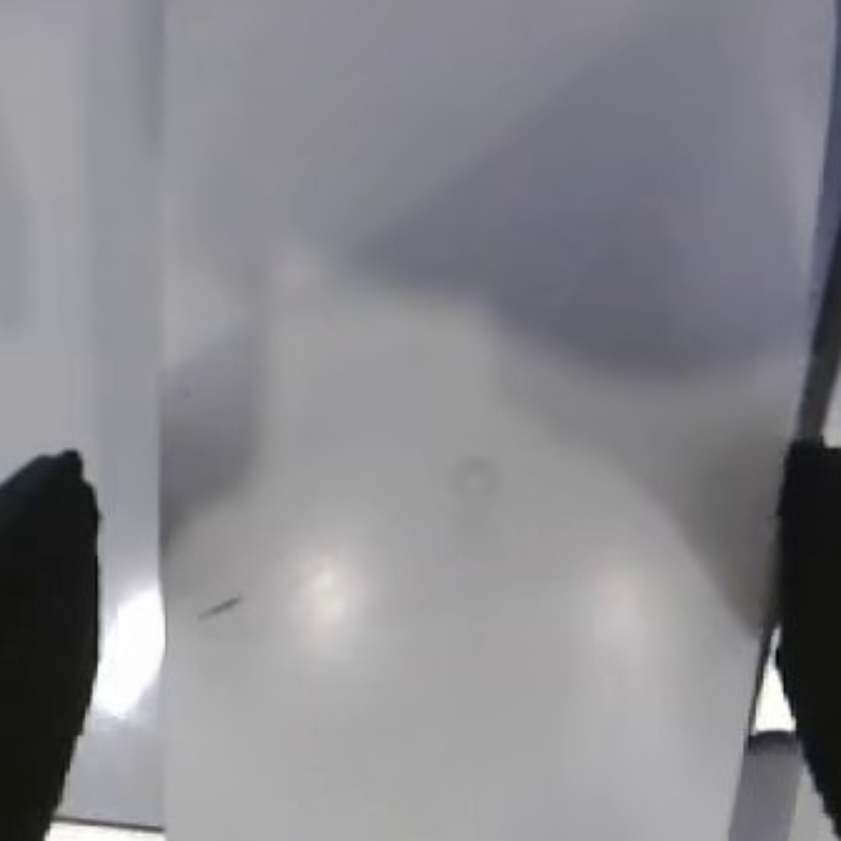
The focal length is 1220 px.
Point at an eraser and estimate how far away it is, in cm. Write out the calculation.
Position in the image: (489, 216)
Edge pixels: (161, 374), (799, 380)
Size in the image = sqrt((799 - 161)^2 + (380 - 374)^2) = 638 px
True size: about 6.2 cm
Depth = focal length * true size / size in the image = 1220 * 6.2 / 638 = 11.9 cm
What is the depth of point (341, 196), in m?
0.117
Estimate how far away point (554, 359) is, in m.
0.119
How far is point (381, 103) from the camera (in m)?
0.116
